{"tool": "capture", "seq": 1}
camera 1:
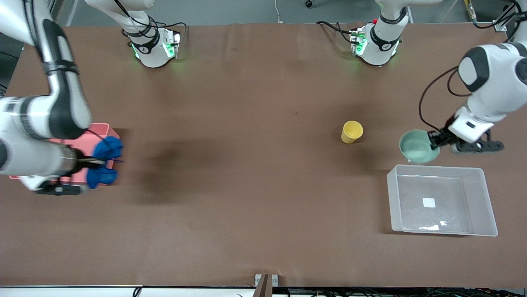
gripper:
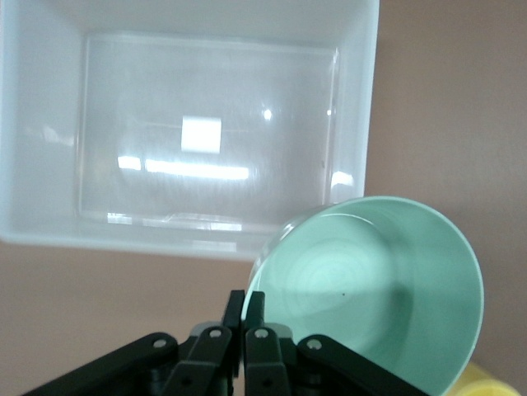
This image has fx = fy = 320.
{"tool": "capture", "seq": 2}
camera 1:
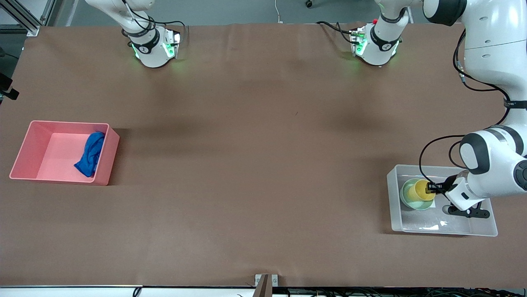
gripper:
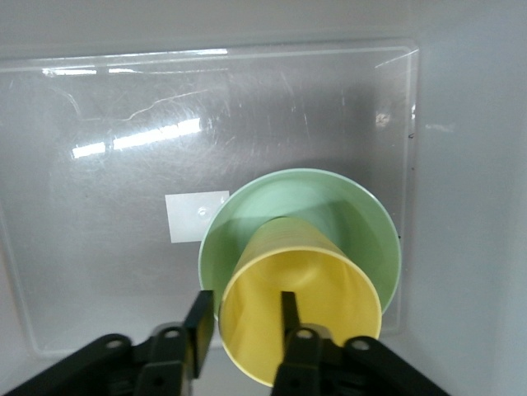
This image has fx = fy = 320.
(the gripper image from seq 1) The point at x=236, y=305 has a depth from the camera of 14 cm.
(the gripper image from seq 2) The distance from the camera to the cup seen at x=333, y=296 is 21 cm.
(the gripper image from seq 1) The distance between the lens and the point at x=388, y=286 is 19 cm.
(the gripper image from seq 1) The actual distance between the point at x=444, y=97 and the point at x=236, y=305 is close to 35 cm.
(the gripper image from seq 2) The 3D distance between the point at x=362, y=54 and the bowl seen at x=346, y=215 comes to 11 cm.
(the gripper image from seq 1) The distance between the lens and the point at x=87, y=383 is 9 cm.
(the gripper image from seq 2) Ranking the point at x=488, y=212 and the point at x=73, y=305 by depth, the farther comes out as the point at x=73, y=305.
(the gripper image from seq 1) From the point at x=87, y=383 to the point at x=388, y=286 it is 16 cm.
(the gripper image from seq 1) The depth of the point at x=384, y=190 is 37 cm.
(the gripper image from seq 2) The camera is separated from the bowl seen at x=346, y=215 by 23 cm.
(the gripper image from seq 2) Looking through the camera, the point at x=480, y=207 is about 17 cm away.
